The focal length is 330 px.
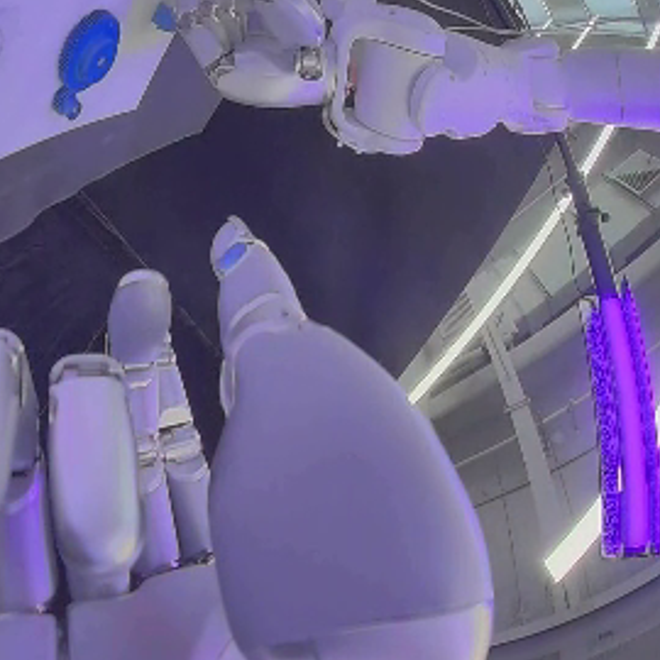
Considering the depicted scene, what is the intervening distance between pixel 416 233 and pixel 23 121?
1.299 meters

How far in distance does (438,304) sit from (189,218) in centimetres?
106.5

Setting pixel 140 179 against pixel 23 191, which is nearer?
pixel 23 191

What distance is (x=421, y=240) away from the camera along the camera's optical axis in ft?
4.373

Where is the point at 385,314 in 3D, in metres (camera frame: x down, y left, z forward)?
(-0.054, -0.230, 1.397)

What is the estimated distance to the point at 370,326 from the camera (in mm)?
1394

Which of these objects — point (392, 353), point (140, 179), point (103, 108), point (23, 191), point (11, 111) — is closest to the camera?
point (11, 111)

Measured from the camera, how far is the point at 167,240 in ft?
3.353

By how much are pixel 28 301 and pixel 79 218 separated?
1.017 feet

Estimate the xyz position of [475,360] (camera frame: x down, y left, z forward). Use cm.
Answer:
(21.8, -146.6, 323.0)

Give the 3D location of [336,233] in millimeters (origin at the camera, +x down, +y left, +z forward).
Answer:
(-282, -28, 1212)

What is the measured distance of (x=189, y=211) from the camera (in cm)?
101.7

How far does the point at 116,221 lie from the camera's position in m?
0.930

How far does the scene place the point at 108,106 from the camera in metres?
0.287

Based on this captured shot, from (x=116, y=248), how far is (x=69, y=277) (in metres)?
0.216

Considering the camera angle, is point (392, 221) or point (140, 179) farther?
point (392, 221)

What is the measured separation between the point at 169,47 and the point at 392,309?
1.181m

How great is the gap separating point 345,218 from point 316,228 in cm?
11.3

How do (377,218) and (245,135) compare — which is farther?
(377,218)

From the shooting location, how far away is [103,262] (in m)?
0.880

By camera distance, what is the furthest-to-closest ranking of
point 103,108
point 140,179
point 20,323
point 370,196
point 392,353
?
point 392,353
point 370,196
point 140,179
point 20,323
point 103,108

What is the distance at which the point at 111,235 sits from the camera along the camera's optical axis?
925 millimetres

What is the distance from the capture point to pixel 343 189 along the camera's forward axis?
1163 millimetres
